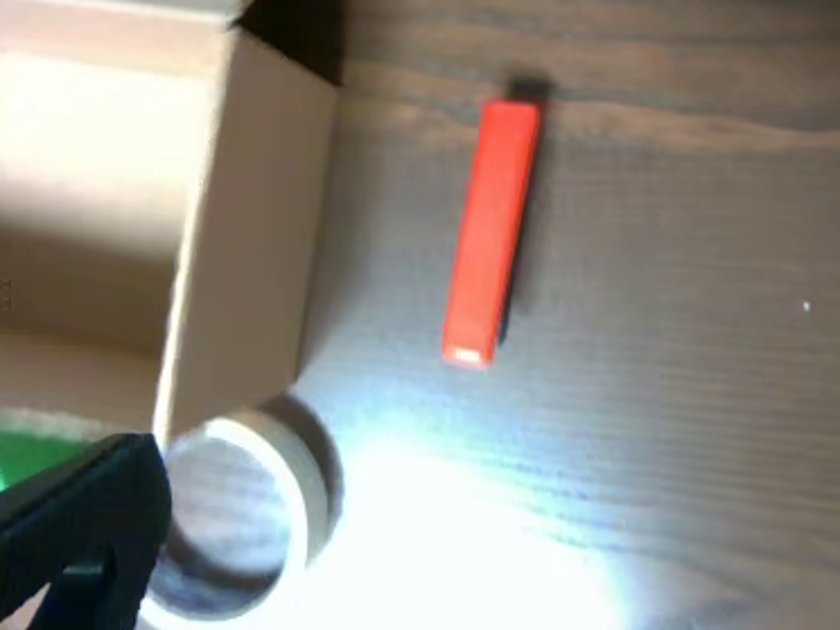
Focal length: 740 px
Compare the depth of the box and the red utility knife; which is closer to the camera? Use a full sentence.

When the box and the red utility knife are compared by distance to the camera, the closer is the red utility knife.

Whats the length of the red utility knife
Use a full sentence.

In real life, the red utility knife is about 4.1 in long.

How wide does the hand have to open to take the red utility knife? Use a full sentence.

In reality, the red utility knife is 0.8 in wide.

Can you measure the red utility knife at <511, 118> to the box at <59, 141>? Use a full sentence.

Measured in 3D, the distance from the red utility knife at <511, 118> to the box at <59, 141> is 8.5 in.

